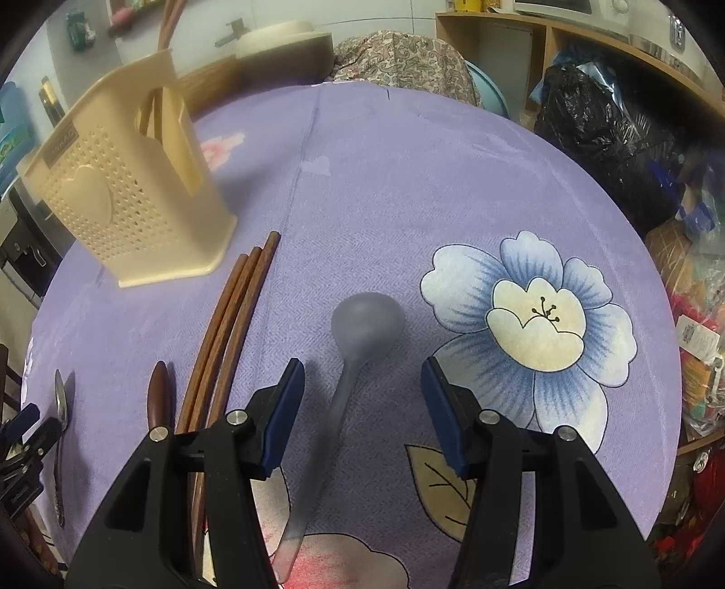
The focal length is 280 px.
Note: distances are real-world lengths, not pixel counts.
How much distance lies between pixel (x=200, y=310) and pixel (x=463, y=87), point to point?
790 millimetres
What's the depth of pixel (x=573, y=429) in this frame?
62 millimetres
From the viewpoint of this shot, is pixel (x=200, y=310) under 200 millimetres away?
Yes
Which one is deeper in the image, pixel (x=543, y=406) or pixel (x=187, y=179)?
Pixel (x=187, y=179)
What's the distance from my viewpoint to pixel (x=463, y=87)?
562 millimetres
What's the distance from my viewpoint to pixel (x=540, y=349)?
121 millimetres
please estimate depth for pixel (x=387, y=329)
140 millimetres
